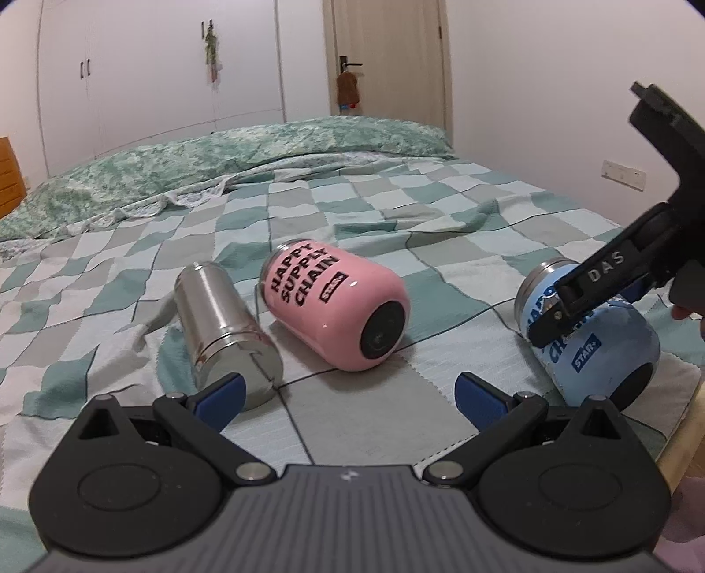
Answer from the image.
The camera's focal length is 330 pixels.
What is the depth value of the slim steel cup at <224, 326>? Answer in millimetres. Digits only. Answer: 214
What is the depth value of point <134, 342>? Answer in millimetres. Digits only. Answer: 254
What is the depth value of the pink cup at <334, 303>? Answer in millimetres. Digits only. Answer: 213
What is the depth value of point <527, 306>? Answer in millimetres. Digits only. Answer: 226
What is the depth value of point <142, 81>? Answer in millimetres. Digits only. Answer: 1389
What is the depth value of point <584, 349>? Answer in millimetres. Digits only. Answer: 162
